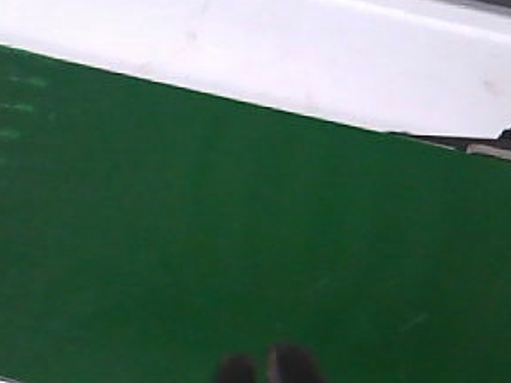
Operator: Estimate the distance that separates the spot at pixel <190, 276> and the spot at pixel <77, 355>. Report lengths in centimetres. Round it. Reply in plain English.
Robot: The distance from the spot at pixel <190, 276> to the spot at pixel <77, 355> is 5 centimetres.
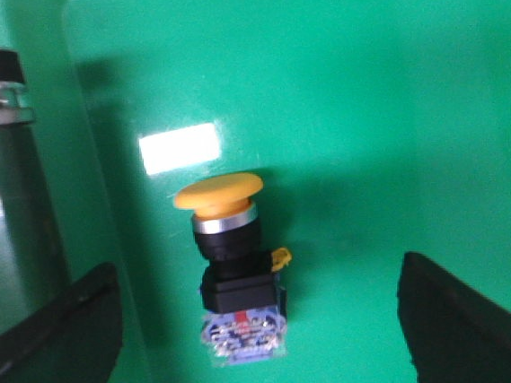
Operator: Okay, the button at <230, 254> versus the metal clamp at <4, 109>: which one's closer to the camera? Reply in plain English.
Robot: For the button at <230, 254> versus the metal clamp at <4, 109>, closer to the camera is the metal clamp.
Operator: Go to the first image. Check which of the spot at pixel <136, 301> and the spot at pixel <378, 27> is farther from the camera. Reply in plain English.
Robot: As for the spot at pixel <136, 301> and the spot at pixel <378, 27>, the farther away is the spot at pixel <378, 27>.
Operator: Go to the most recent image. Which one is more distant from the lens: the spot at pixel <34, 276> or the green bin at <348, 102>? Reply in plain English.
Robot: Of the pair the spot at pixel <34, 276> and the green bin at <348, 102>, the one farther out is the green bin at <348, 102>.
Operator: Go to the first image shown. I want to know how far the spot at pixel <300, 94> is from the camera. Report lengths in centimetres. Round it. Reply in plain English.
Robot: In camera coordinates, the spot at pixel <300, 94> has a depth of 47 centimetres.
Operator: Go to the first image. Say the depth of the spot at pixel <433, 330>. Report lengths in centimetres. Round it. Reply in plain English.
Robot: Looking through the camera, the spot at pixel <433, 330> is about 32 centimetres away.
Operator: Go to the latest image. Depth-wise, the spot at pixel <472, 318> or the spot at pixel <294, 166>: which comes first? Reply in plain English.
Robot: When the spot at pixel <472, 318> and the spot at pixel <294, 166> are compared by distance to the camera, the closer is the spot at pixel <472, 318>.
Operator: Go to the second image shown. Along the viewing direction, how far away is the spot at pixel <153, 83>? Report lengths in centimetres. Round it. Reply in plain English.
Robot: The spot at pixel <153, 83> has a depth from the camera of 20 centimetres.
